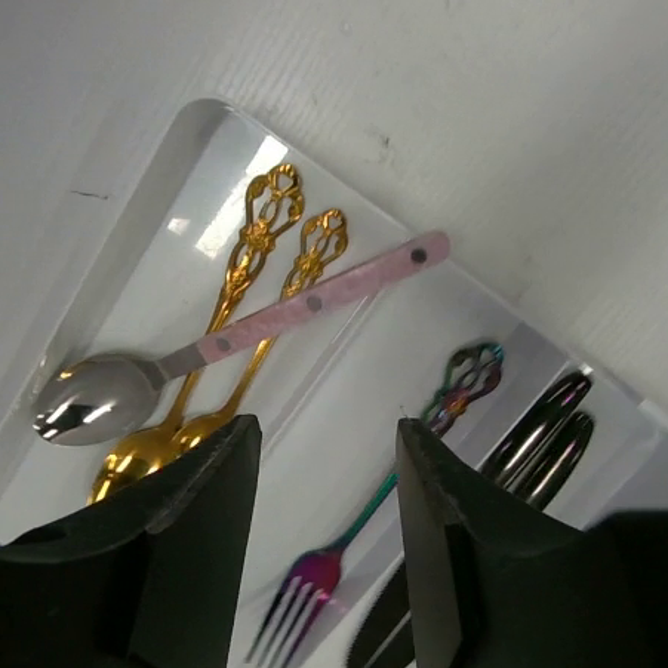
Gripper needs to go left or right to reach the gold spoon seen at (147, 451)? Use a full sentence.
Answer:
The gold spoon seen at (147, 451) is positioned to the gripper's left.
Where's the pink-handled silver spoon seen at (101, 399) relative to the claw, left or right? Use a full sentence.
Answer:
The pink-handled silver spoon seen at (101, 399) is positioned to the gripper's left.
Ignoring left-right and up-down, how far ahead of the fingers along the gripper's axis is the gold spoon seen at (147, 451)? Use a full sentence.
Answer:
Looking down the gripper's axis, the fingertips are behind the gold spoon seen at (147, 451) by 6.5 cm.
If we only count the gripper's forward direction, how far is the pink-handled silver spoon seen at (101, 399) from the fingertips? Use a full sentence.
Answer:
The approach-axis offset between the TCP and the pink-handled silver spoon seen at (101, 399) is 7.2 cm.
